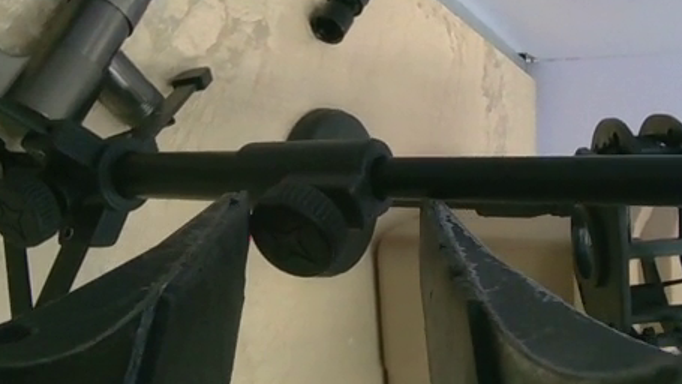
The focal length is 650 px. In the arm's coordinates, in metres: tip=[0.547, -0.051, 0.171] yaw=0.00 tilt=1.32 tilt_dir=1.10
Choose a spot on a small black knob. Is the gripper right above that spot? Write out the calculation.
Small black knob: pixel (21, 201)
Spot straight below the gripper: (334, 211)
Offset right in the picture ≈ -0.012 m
Offset up in the picture ≈ 0.003 m
Picture right, in the arm's axes = (cos(yaw), sin(yaw)) = (cos(0.00), sin(0.00)) = (1.000, 0.000)
Picture up, in the arm's axes = (-sin(yaw), cos(yaw)) = (0.000, 1.000)
Move = offset right × picture right + offset up × picture up = -0.012 × (1.000, 0.000) + 0.003 × (0.000, 1.000) = (-0.012, 0.003) m
New position = tip + move = (0.547, -0.051) + (-0.012, 0.003) = (0.535, -0.048) m
Length of the move = √((-0.012)² + 0.003²) = 0.012 m
Lined up (within 0.02 m)? 0.012 < 0.02, so yes
